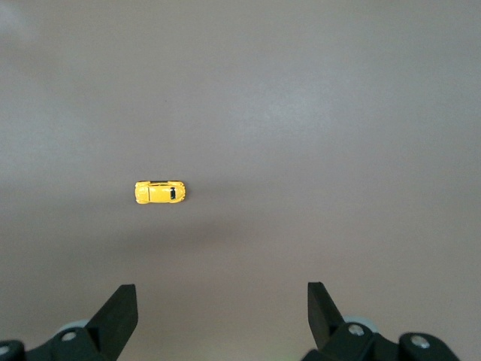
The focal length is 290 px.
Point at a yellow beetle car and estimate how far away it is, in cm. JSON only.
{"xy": [149, 191], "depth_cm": 59.8}
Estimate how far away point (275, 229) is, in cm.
63.6
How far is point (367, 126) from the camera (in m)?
0.603
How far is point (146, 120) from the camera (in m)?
0.605
